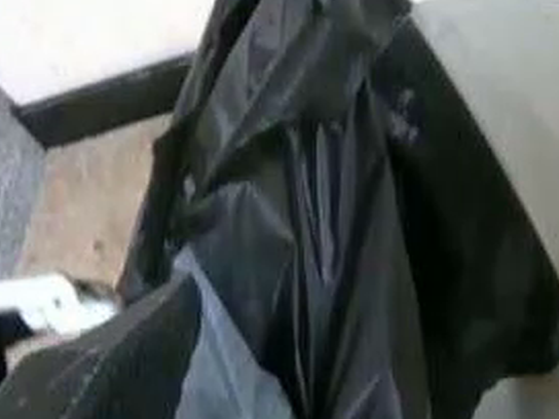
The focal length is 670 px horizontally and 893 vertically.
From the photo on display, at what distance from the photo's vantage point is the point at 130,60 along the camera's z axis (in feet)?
2.613

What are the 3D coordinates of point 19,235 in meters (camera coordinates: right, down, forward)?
(-0.305, 0.026, 0.880)

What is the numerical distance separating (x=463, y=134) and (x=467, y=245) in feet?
0.219

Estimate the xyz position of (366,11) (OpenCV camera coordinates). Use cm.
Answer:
(3.7, -6.3, 28.7)

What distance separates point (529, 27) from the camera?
0.290 meters

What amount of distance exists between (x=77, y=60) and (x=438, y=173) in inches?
22.34

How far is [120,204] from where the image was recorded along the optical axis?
806 mm

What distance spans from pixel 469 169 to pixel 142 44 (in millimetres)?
504

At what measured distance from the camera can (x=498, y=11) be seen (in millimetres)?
295

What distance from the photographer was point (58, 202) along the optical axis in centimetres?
86.2

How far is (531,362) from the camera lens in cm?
46.5

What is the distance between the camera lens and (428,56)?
312 mm

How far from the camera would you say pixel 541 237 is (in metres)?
0.384

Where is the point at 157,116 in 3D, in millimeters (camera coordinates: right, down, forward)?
(-137, -80, 832)

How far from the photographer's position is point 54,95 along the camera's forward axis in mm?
862
